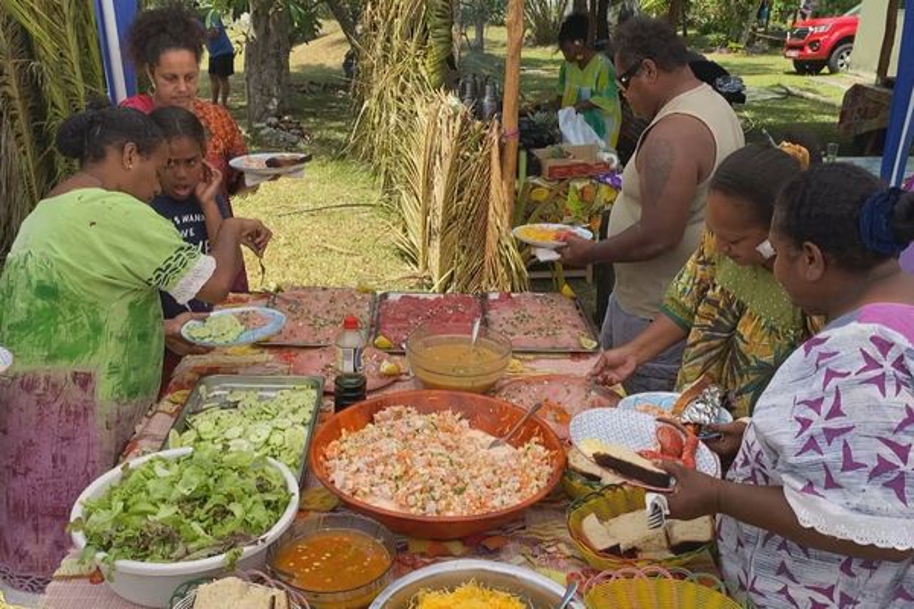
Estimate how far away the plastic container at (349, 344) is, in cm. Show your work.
Endpoints: (351, 315), (351, 373)
Physical size ≈ 19.6 cm
Size in the image = 373 - 315 = 58 px
Focal length ≈ 780 px
Depth = focal length * physical size / size in the image = 780 * 19.6 / 58 = 263.6 cm
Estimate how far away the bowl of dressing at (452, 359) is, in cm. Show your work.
Endpoints: (406, 357), (511, 359)
Physical size ≈ 37.0 cm
Size in the image = sqrt((511 - 406)^2 + (359 - 357)^2) = 105 px
Depth = focal length * physical size / size in the image = 780 * 37.0 / 105 = 274.9 cm
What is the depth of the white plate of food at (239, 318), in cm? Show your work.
Endpoints: (181, 331), (286, 322)
Physical size ≈ 40.0 cm
Size in the image = sqrt((286 - 181)^2 + (331 - 322)^2) = 105 px
Depth = focal length * physical size / size in the image = 780 * 40.0 / 105 = 297.1 cm
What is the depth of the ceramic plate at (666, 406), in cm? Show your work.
Endpoints: (619, 401), (731, 416)
Physical size ≈ 35.5 cm
Size in the image = sqrt((731 - 619)^2 + (416 - 401)^2) = 113 px
Depth = focal length * physical size / size in the image = 780 * 35.5 / 113 = 245.0 cm
